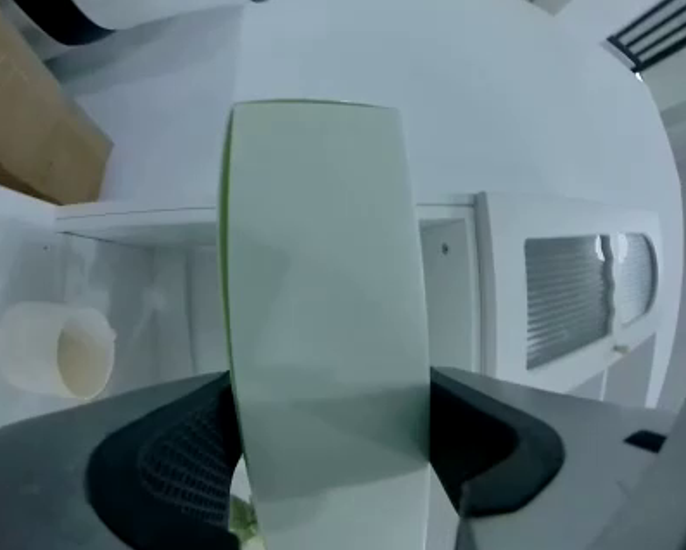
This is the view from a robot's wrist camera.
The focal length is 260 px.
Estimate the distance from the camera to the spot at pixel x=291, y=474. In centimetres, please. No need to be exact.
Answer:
7 centimeters
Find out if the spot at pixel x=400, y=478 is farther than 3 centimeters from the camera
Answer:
Yes
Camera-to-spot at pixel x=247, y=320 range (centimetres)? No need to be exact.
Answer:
7 centimeters
